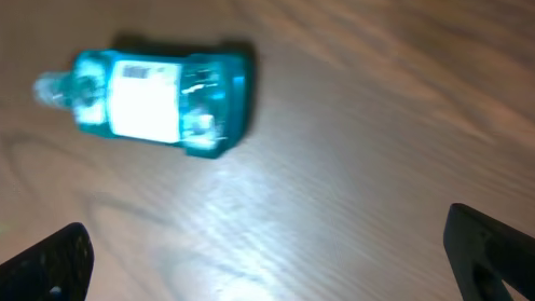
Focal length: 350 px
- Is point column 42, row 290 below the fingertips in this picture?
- Yes.
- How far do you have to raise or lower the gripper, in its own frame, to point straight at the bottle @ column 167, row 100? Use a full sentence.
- The up/down offset of the bottle @ column 167, row 100 from the tool axis, in the gripper's frame, is 0.021 metres down.
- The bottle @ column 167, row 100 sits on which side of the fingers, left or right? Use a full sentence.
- With respect to the fingers, the bottle @ column 167, row 100 is located on the left.
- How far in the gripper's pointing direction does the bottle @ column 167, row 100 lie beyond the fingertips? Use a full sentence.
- The forward offset of the bottle @ column 167, row 100 from the gripper's fingertips along the gripper's pointing direction is 0.154 metres.
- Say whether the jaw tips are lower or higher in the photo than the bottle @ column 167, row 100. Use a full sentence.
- In the photo, the jaw tips appear lower than the bottle @ column 167, row 100.
